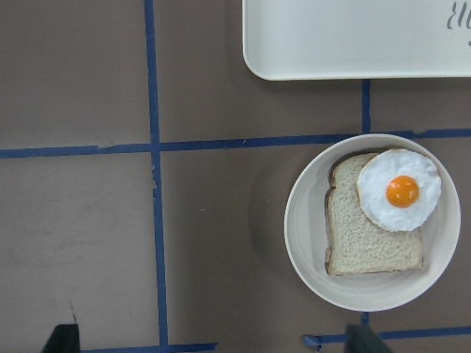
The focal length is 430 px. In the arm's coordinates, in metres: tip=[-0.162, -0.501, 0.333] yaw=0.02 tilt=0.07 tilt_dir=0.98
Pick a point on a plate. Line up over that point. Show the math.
Plate: at (372, 292)
Going straight down, the gripper lands at: (176, 212)
Offset right in the picture ~ 0.223 m
Offset up in the picture ~ -0.095 m
Picture right, in the arm's axes = (cos(yaw), sin(yaw)) = (cos(0.02), sin(0.02)) = (1.000, 0.020)
Picture up, in the arm's axes = (-sin(yaw), cos(yaw)) = (-0.020, 1.000)
Move = offset right * picture right + offset up * picture up = 0.223 * (1.000, 0.020) + (-0.095) * (-0.020, 1.000) = (0.225, -0.091) m
Goal = tip + move = (-0.162, -0.501) + (0.225, -0.091) = (0.063, -0.592) m
Distance to move = sqrt(0.225**2 + (-0.091)**2) = 0.243 m
Already lined up (within 0.02 m)? 0.243 >= 0.02, so no
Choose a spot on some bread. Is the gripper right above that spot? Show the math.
Bread: at (361, 248)
Going straight down, the gripper lands at: (176, 212)
Offset right in the picture ~ 0.206 m
Offset up in the picture ~ -0.042 m
Picture right, in the arm's axes = (cos(yaw), sin(yaw)) = (cos(0.02), sin(0.02)) = (1.000, 0.020)
Picture up, in the arm's axes = (-sin(yaw), cos(yaw)) = (-0.020, 1.000)
Move = offset right * picture right + offset up * picture up = 0.206 * (1.000, 0.020) + (-0.042) * (-0.020, 1.000) = (0.207, -0.038) m
Goal = tip + move = (-0.162, -0.501) + (0.207, -0.038) = (0.045, -0.539) m
Distance to move = sqrt(0.207**2 + (-0.038)**2) = 0.210 m
Lined up (within 0.02 m)? 0.210 >= 0.02, so no
